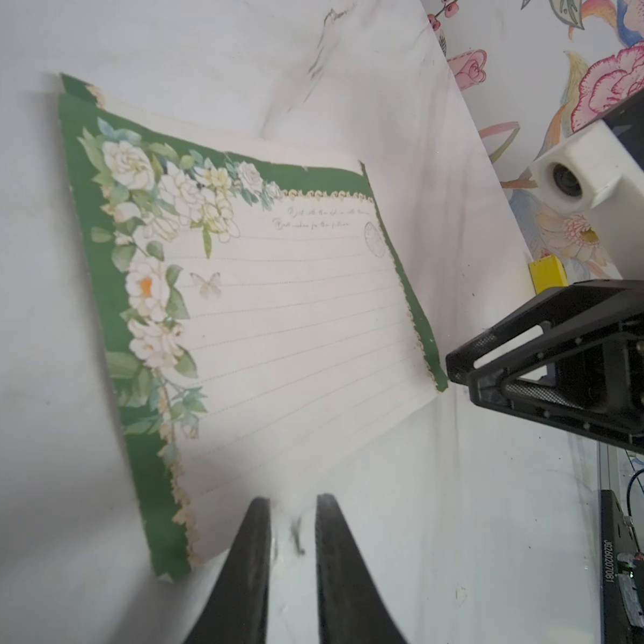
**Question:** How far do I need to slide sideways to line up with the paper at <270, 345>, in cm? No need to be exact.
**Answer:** Left: 1 cm

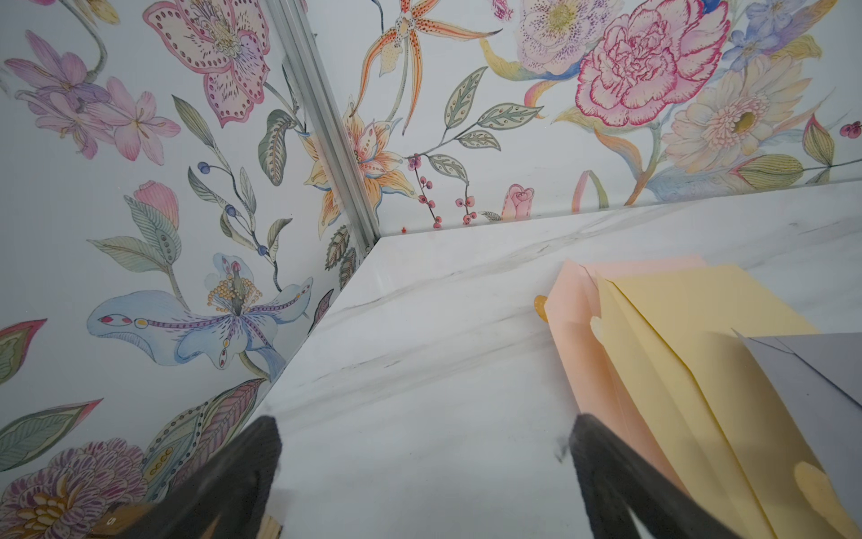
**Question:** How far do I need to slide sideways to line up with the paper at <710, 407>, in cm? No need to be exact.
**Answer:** Right: 18 cm

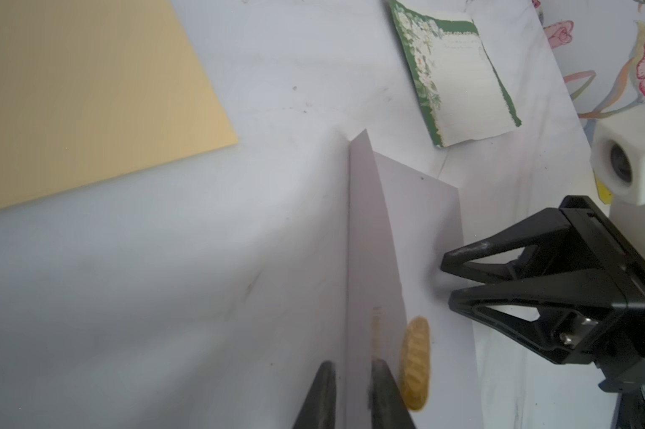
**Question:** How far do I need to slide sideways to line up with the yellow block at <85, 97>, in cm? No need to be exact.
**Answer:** Left: 10 cm

